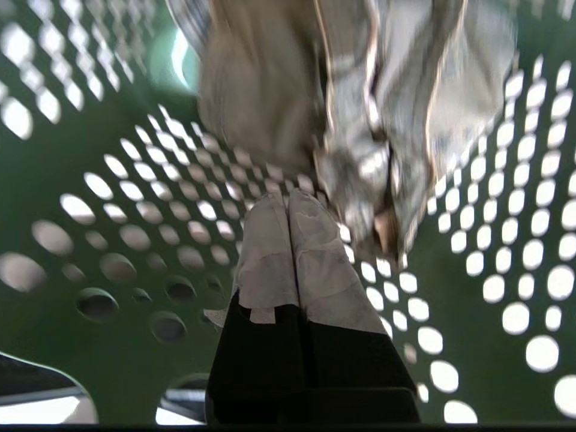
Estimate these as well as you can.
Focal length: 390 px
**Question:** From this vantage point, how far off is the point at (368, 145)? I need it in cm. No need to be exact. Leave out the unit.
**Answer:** 34

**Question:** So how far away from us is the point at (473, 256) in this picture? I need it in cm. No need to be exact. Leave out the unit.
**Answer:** 34

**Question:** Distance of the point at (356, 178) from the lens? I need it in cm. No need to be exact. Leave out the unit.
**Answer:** 35

